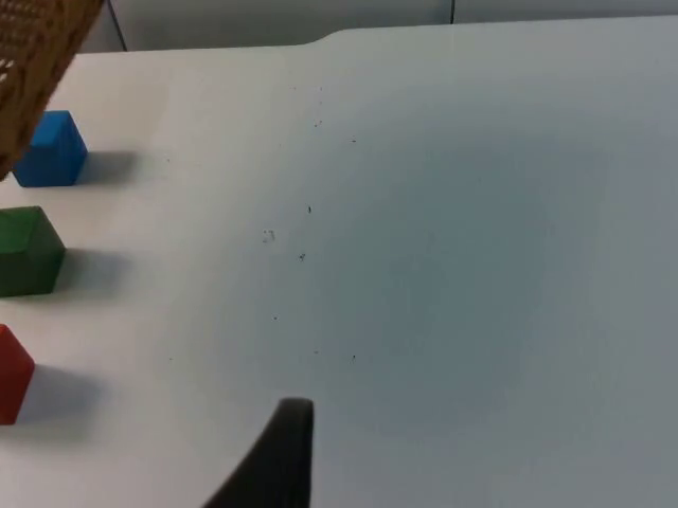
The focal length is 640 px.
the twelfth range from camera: Twelfth not visible.
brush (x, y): Not in this picture.
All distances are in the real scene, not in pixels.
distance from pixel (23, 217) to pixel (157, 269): 10.6 cm.
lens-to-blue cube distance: 57.0 cm.
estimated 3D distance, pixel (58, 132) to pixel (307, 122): 22.9 cm.
